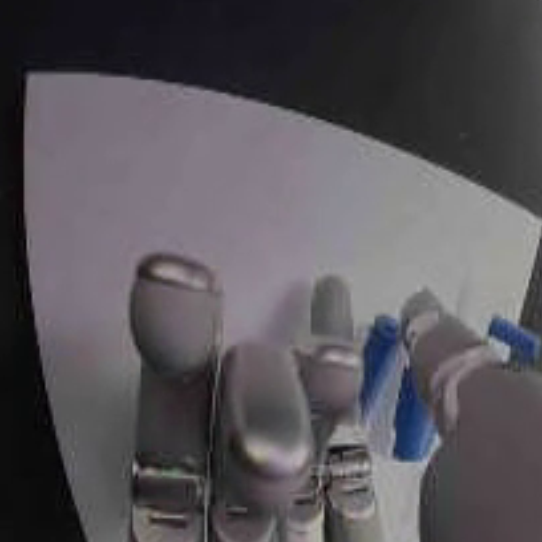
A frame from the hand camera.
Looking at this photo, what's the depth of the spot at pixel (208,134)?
It's about 11.4 centimeters away.
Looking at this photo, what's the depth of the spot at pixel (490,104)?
It's about 19.8 centimeters away.
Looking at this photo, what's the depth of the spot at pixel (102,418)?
It's about 10.9 centimeters away.
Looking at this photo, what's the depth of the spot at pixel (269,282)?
It's about 13.7 centimeters away.
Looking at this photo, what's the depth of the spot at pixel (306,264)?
It's about 14.5 centimeters away.
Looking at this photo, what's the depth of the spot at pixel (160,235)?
It's about 11.2 centimeters away.
